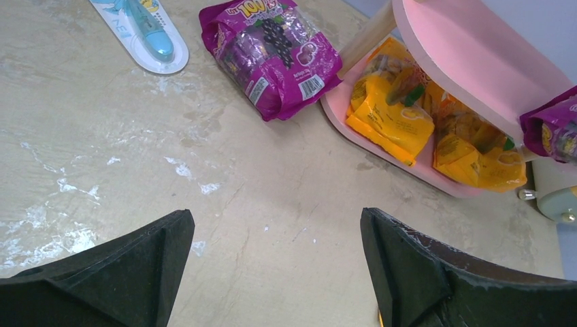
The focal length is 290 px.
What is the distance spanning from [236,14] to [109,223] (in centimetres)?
28.7

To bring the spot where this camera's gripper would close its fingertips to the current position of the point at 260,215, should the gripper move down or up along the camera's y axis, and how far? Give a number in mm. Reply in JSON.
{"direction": "down", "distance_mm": 38}

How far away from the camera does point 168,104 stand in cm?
36.2

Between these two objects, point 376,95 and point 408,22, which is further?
point 376,95

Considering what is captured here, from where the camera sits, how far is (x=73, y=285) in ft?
0.223

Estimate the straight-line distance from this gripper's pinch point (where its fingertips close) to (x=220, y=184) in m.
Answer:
0.229

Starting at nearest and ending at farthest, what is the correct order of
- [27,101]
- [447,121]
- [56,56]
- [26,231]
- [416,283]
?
1. [416,283]
2. [26,231]
3. [27,101]
4. [56,56]
5. [447,121]

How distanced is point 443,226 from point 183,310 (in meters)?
0.439

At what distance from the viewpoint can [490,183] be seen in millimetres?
468

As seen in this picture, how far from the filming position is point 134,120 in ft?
1.111

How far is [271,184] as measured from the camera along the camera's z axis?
1.286 feet

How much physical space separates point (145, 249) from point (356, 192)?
1.246 ft

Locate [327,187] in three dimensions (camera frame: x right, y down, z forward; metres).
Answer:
(0.051, 0.031, 0.430)

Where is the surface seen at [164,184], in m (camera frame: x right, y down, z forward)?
(-0.147, 0.020, 0.333)

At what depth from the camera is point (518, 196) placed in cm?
64.7

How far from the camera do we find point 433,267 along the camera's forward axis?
7.7 cm

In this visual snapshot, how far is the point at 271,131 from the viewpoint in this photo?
0.416 m

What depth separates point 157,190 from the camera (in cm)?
32.8

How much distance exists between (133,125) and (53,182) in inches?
3.81

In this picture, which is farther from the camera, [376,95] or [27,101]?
[376,95]

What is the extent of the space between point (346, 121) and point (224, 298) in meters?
0.281

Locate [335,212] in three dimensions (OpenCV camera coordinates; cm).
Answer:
(6.2, 6.7, 42.4)

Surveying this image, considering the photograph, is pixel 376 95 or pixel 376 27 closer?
pixel 376 27

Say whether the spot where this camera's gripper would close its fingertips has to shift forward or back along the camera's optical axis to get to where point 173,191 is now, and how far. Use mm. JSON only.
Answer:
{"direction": "forward", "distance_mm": 187}

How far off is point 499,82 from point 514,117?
0.149 feet

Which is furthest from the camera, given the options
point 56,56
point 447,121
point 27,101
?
point 447,121

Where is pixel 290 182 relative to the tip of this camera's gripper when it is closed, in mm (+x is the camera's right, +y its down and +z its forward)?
(5, -3, 258)
